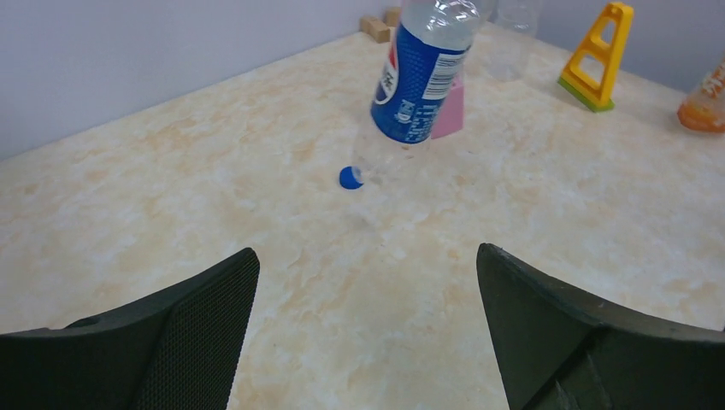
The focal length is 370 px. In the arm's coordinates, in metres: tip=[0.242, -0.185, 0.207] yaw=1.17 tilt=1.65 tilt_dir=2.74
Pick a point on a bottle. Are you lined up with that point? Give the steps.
Bottle: pixel (439, 26)
Spot straight below the gripper: (378, 405)
Error right in the image ≈ 0.042 m
Error up in the image ≈ 0.132 m
Image right, in the arm's axes = (cos(yaw), sin(yaw)) = (cos(1.17), sin(1.17)) = (0.390, 0.921)
Image up, in the arm's axes = (-sin(yaw), cos(yaw)) = (-0.921, 0.390)
Move = error right · image right + error up · image up = 0.042 · (0.390, 0.921) + 0.132 · (-0.921, 0.390) = (-0.105, 0.090) m
Target = tip + move = (0.242, -0.185) + (-0.105, 0.090) = (0.137, -0.095) m
Length of the move = √((-0.105)² + 0.090²) = 0.138 m
Lined up (within 0.02 m)? 0.138 ≥ 0.02, so no
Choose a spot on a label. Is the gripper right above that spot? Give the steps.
Label: pixel (421, 68)
Spot straight below the gripper: (378, 405)
Error right in the image ≈ 0.033 m
Error up in the image ≈ 0.131 m
Image right, in the arm's axes = (cos(yaw), sin(yaw)) = (cos(1.17), sin(1.17)) = (0.390, 0.921)
Image up, in the arm's axes = (-sin(yaw), cos(yaw)) = (-0.921, 0.390)
Move = error right · image right + error up · image up = 0.033 · (0.390, 0.921) + 0.131 · (-0.921, 0.390) = (-0.108, 0.081) m
Target = tip + move = (0.242, -0.185) + (-0.108, 0.081) = (0.134, -0.104) m
Length of the move = √((-0.108)² + 0.081²) = 0.135 m
Lined up (within 0.02 m)? 0.135 ≥ 0.02, so no
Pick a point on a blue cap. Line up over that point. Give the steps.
Blue cap: pixel (345, 183)
Spot straight below the gripper: (378, 405)
Error right in the image ≈ -0.035 m
Error up in the image ≈ 0.241 m
Image right, in the arm's axes = (cos(yaw), sin(yaw)) = (cos(1.17), sin(1.17)) = (0.390, 0.921)
Image up, in the arm's axes = (-sin(yaw), cos(yaw)) = (-0.921, 0.390)
Move = error right · image right + error up · image up = -0.035 · (0.390, 0.921) + 0.241 · (-0.921, 0.390) = (-0.236, 0.062) m
Target = tip + move = (0.242, -0.185) + (-0.236, 0.062) = (0.006, -0.123) m
Length of the move = √((-0.236)² + 0.062²) = 0.244 m
Lined up before the move (within 0.02 m)? 0.244 ≥ 0.02, so no
